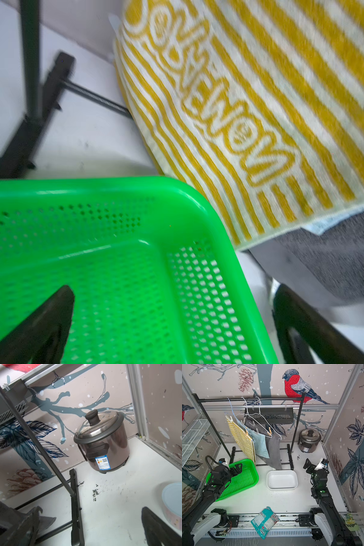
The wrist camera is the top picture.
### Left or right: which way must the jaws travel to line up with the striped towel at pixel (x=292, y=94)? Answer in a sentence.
To bring the tool in line with the striped towel at pixel (x=292, y=94), nudge it right.

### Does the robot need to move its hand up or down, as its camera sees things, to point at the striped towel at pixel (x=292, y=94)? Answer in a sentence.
In image space, the end effector points at the striped towel at pixel (x=292, y=94) after moving up.

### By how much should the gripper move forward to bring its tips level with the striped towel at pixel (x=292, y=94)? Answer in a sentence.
The gripper's remaining advance to be level with the striped towel at pixel (x=292, y=94) is 0.119 m.

